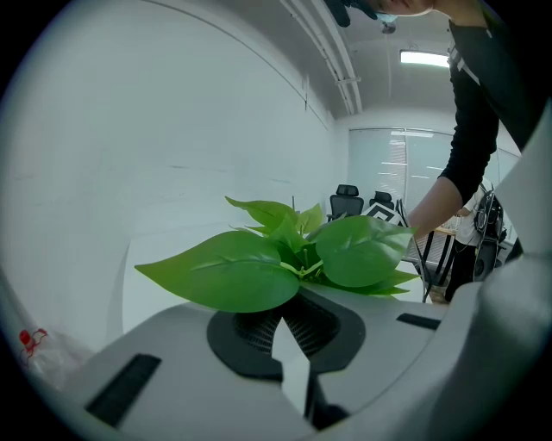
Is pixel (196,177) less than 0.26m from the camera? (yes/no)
no
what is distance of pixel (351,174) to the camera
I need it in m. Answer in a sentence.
Pixel (351,174) appears at a camera distance of 1.98m.
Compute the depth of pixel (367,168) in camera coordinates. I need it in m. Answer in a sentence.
The camera depth at pixel (367,168) is 1.82m.
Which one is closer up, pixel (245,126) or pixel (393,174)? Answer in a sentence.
Pixel (245,126) and pixel (393,174) differ in depth, and the closer of them is pixel (245,126).
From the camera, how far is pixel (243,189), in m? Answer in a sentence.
Pixel (243,189) sits 0.80m from the camera.
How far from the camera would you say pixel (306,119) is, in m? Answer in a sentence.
Pixel (306,119) appears at a camera distance of 1.22m.
